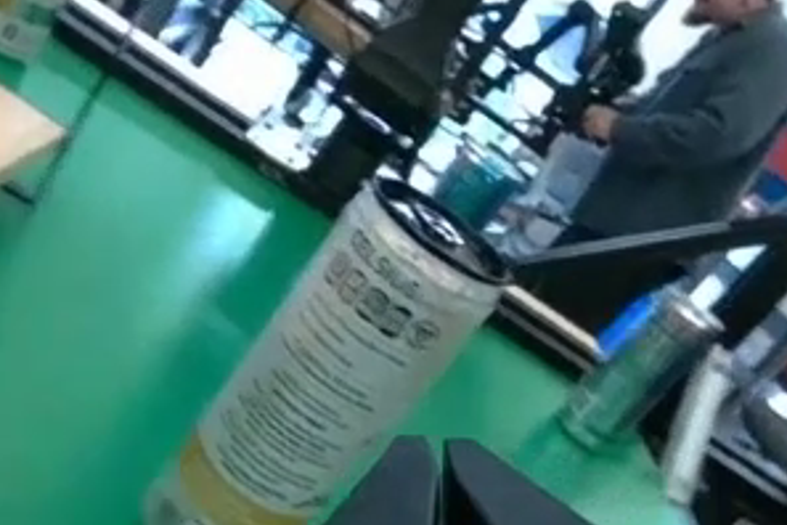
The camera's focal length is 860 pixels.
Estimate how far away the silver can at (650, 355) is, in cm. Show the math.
Real size ≈ 14.4 cm
Edges: (582, 441), (694, 302)
Size in the image = sqrt((694 - 582)^2 + (441 - 302)^2) = 179 px
Distance from the camera = focal length * real size / size in the image = 860 * 14.4 / 179 = 69.2 cm
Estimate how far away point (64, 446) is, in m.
0.347
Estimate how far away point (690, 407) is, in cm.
78.3
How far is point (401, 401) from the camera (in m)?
0.292
